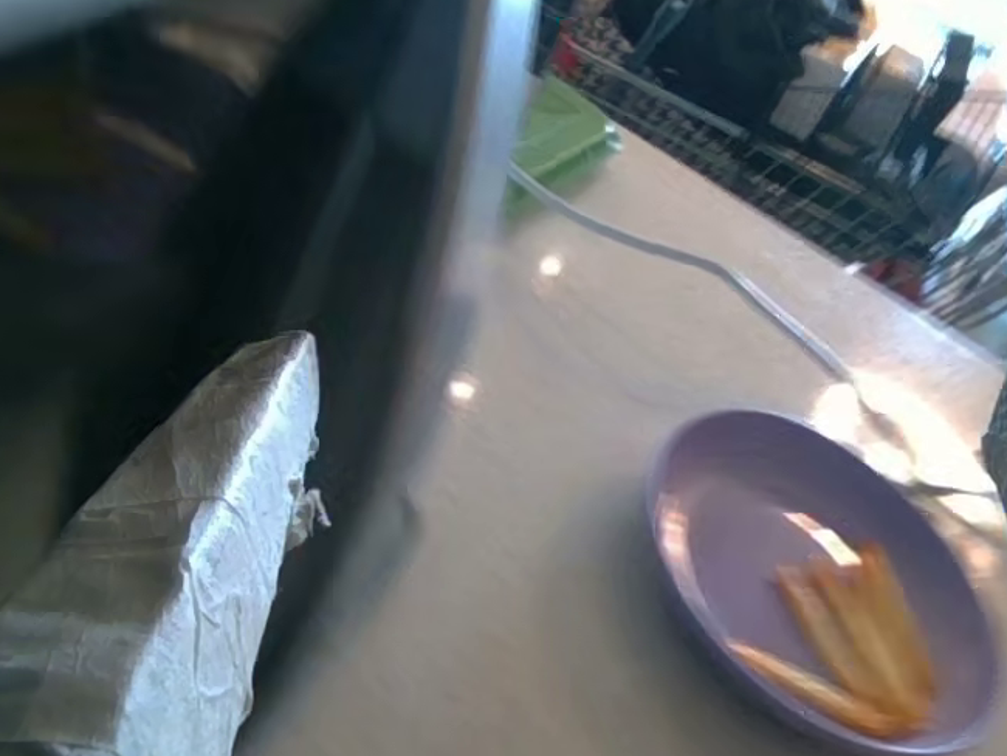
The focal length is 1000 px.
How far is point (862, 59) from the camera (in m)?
1.20
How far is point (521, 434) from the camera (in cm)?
47.3
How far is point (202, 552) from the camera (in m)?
0.09
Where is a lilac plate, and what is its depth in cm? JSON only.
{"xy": [759, 490], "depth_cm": 52.3}
